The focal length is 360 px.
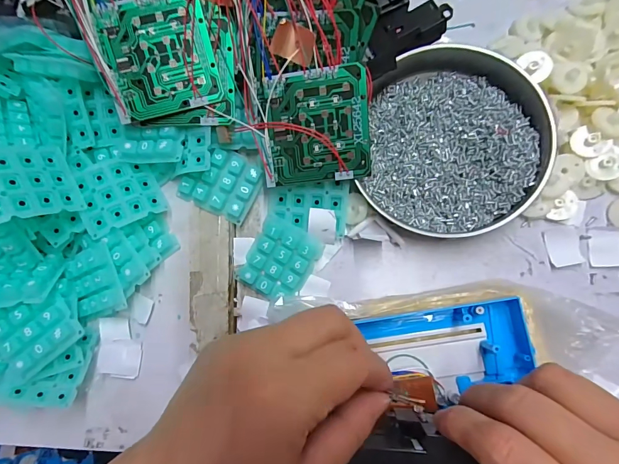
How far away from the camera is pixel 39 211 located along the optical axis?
0.729ft

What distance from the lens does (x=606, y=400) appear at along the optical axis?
15.5 centimetres

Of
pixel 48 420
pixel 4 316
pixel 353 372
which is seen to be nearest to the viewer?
pixel 353 372

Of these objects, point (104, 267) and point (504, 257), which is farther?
point (504, 257)

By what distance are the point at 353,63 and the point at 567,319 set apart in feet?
0.717

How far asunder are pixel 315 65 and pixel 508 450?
0.229m

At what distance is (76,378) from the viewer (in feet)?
0.788

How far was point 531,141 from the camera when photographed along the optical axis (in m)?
0.264

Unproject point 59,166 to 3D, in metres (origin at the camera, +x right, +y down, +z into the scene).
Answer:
(-0.178, -0.047, 0.243)

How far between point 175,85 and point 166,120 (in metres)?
0.025

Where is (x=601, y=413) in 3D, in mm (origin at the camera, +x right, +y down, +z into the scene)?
(118, 74, 151)

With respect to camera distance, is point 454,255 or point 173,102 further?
point 454,255

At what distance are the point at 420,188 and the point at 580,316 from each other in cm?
13.3

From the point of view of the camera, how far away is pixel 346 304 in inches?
9.44

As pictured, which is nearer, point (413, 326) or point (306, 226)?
point (413, 326)

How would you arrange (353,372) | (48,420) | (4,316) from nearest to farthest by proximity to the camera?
(353,372) → (4,316) → (48,420)

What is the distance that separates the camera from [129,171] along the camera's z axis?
0.855 feet

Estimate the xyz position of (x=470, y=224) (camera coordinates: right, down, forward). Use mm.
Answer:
(113, -5, 264)

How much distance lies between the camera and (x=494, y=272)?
267 mm

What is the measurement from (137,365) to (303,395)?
0.182 m

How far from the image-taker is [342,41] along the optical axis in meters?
0.233

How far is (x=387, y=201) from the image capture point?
0.271 m

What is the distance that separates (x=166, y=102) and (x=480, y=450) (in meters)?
0.266
